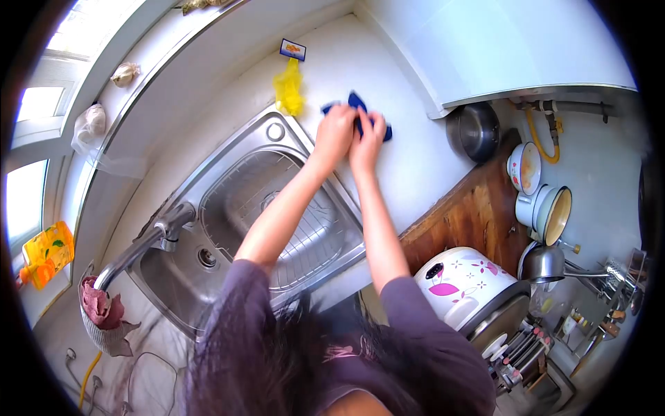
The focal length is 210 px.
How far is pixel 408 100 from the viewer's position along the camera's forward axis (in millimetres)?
405

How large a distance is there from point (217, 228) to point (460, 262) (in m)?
0.568

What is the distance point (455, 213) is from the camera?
1.433 feet

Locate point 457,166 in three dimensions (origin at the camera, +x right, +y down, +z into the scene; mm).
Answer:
(321, -95, 465)

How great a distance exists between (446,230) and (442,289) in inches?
6.09

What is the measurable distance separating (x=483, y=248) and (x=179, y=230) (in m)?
0.775

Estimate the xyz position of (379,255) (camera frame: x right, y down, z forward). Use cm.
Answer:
(8.1, 8.7, 34.4)

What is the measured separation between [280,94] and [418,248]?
0.432 meters

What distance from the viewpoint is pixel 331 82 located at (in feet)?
1.260

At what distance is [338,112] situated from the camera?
0.352 m

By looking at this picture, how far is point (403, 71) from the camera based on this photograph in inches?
15.21

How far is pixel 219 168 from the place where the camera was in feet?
1.353

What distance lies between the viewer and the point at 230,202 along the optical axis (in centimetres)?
54.7

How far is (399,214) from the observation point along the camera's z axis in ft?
1.571

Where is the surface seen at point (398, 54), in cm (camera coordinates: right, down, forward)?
(15.0, -33.2, 37.1)

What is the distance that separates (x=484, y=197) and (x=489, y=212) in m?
0.057

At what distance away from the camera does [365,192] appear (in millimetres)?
378
